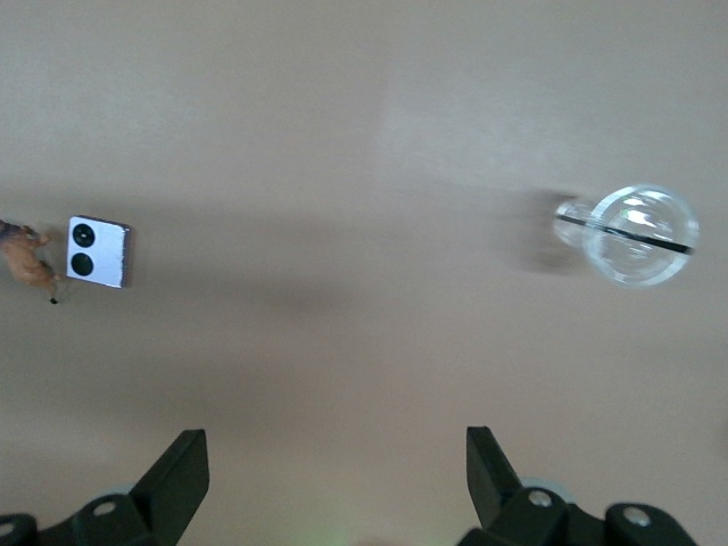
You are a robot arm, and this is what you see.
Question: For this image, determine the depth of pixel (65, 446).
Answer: 0.676 m

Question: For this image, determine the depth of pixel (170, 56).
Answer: 0.539 m

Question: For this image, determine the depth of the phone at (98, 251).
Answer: 0.581 m

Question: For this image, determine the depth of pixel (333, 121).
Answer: 0.542 m

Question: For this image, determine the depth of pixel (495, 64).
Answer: 0.515 m

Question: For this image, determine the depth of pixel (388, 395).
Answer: 0.617 m

